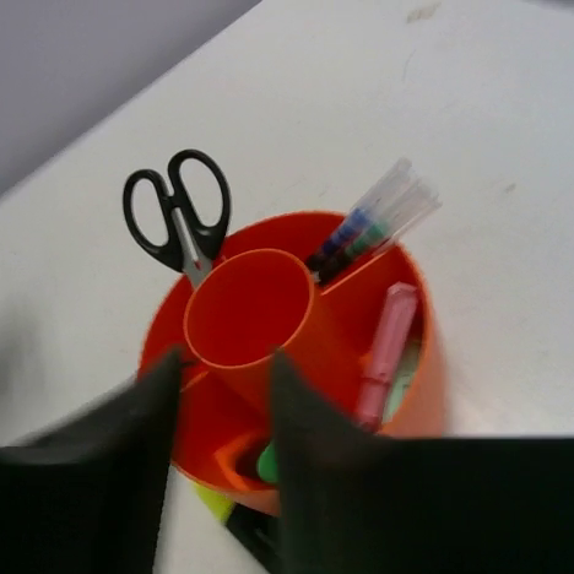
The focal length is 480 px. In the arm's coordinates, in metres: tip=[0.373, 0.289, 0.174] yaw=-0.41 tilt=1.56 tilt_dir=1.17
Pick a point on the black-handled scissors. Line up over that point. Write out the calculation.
Black-handled scissors: at (176, 254)
Spot straight below the gripper: (353, 497)
Gap right in the picture ~ -0.060 m
Gap up in the picture ~ 0.111 m
Picture right, in the arm's axes = (cos(yaw), sin(yaw)) = (cos(-0.41), sin(-0.41)) = (0.917, -0.399)
Picture up, in the arm's axes = (-sin(yaw), cos(yaw)) = (0.399, 0.917)
Move = gap right * picture right + gap up * picture up = -0.060 * (0.917, -0.399) + 0.111 * (0.399, 0.917) = (-0.011, 0.126) m
Goal = tip + move = (0.373, 0.289) + (-0.011, 0.126) = (0.362, 0.415) m
Length of the move = sqrt((-0.011)**2 + 0.126**2) = 0.126 m
Lined up before moving (within 0.02 m)? 0.126 >= 0.02, so no
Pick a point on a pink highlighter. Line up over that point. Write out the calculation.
Pink highlighter: at (399, 309)
Spot straight below the gripper: (353, 497)
Gap right in the picture ~ 0.050 m
Gap up in the picture ~ 0.056 m
Picture right, in the arm's axes = (cos(yaw), sin(yaw)) = (cos(-0.41), sin(-0.41)) = (0.917, -0.399)
Picture up, in the arm's axes = (-sin(yaw), cos(yaw)) = (0.399, 0.917)
Move = gap right * picture right + gap up * picture up = 0.050 * (0.917, -0.399) + 0.056 * (0.399, 0.917) = (0.068, 0.031) m
Goal = tip + move = (0.373, 0.289) + (0.068, 0.031) = (0.441, 0.320) m
Length of the move = sqrt(0.068**2 + 0.031**2) = 0.075 m
Lined up before moving (within 0.02 m)? 0.075 >= 0.02, so no
